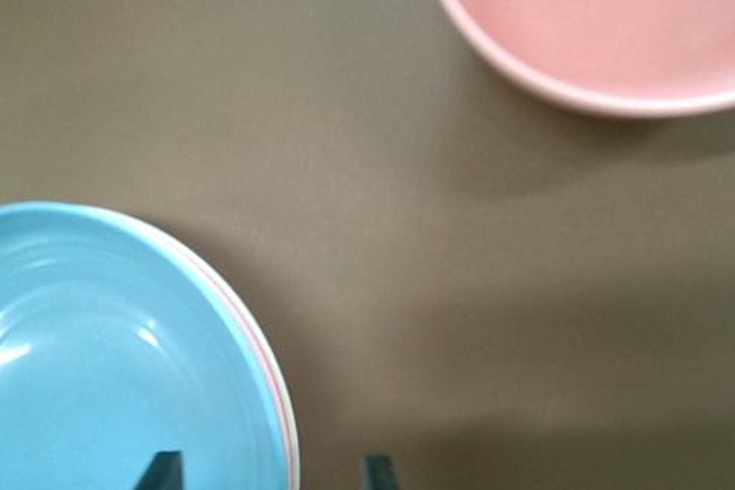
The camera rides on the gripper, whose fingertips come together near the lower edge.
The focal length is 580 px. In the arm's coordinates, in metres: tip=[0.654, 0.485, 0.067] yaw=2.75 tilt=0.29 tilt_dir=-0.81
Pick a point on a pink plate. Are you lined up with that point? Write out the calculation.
Pink plate: pixel (275, 390)
Going straight down, the gripper lands at: (330, 425)
Gap right in the image ≈ -0.012 m
Gap up in the image ≈ 0.019 m
Image right, in the arm's axes = (cos(yaw), sin(yaw)) = (cos(2.75), sin(2.75)) = (-0.924, 0.382)
Image up, in the arm's axes = (-sin(yaw), cos(yaw)) = (-0.382, -0.924)
Move = gap right × image right + gap up × image up = -0.012 × (-0.924, 0.382) + 0.019 × (-0.382, -0.924) = (0.004, -0.022) m
Target = tip + move = (0.654, 0.485) + (0.004, -0.022) = (0.658, 0.463) m
Distance to move = √(0.004² + (-0.022)²) = 0.022 m
Lined up (within 0.02 m)? 0.022 ≥ 0.02, so no
